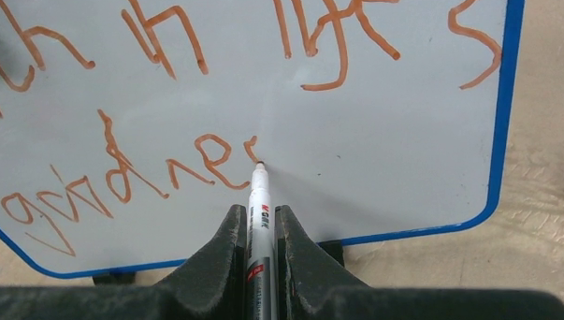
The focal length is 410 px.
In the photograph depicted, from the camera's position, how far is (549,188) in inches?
10.00

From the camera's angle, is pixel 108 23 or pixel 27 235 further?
pixel 27 235

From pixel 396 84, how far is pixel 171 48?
0.096 metres

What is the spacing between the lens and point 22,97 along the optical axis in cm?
18.3

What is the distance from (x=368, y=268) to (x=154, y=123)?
15.7 cm

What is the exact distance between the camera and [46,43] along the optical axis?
0.166 metres

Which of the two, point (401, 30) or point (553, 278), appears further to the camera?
point (553, 278)

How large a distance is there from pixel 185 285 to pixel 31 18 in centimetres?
13.5

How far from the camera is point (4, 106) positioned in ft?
0.612

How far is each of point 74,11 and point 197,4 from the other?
0.050m

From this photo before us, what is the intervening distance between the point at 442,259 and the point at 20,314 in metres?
0.251

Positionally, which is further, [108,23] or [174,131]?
[174,131]

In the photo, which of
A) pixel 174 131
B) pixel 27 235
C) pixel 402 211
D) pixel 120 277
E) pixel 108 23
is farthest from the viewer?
pixel 120 277

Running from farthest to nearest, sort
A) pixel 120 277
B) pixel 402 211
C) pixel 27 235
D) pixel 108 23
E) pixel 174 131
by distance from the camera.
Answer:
pixel 120 277, pixel 27 235, pixel 402 211, pixel 174 131, pixel 108 23

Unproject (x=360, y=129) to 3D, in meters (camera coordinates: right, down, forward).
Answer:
(0.037, -0.014, 0.192)

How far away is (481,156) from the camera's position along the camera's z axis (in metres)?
0.200

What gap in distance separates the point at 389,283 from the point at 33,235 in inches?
8.88

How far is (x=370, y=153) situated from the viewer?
0.201m

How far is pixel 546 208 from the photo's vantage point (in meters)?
0.249

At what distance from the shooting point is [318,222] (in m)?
0.236

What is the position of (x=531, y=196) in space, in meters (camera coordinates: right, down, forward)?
(0.154, 0.022, 0.255)

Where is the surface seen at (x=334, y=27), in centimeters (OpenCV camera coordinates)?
(2.0, -5.2, 16.1)

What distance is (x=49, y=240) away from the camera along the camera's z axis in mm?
252
